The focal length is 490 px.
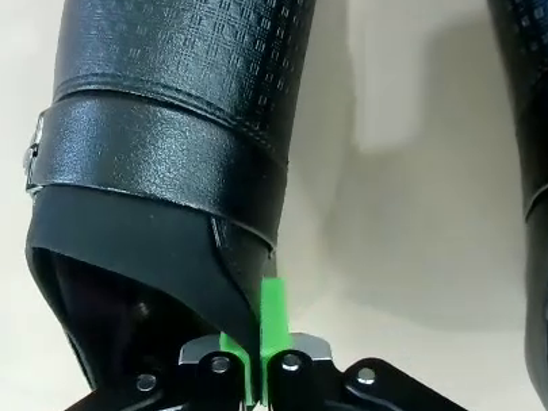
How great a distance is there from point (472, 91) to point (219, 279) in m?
0.117

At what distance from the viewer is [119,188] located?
99mm

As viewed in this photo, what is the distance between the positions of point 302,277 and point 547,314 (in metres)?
0.128

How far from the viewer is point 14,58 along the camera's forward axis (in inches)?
7.89

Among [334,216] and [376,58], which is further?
[334,216]

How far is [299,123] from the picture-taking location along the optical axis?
186 millimetres

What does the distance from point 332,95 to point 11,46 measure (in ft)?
0.488

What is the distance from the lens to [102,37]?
4.06 inches

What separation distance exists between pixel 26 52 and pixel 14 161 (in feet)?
0.202

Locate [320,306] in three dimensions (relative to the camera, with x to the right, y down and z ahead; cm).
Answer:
(2.2, 4.7, 22.6)

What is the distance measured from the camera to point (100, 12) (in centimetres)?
10.4

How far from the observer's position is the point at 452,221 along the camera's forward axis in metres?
0.190

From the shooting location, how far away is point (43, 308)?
28.1 centimetres

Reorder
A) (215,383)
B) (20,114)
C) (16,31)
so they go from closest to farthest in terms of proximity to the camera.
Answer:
1. (215,383)
2. (16,31)
3. (20,114)

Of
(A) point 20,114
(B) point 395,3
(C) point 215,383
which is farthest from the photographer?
(A) point 20,114

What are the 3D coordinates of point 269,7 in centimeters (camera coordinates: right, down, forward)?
(-0.1, -4.7, 10.9)

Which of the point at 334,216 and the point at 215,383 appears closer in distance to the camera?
the point at 215,383

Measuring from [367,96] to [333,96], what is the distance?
13 millimetres

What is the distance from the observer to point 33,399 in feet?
1.138

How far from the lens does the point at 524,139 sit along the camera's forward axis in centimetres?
11.0

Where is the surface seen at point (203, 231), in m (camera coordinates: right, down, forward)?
(-0.015, 0.006, 0.103)

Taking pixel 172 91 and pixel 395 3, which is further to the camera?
pixel 395 3
